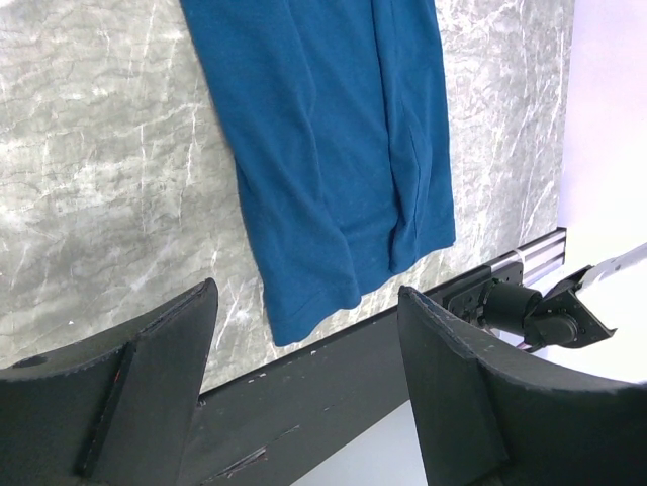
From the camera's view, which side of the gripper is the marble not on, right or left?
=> right
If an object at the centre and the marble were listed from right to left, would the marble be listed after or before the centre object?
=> after
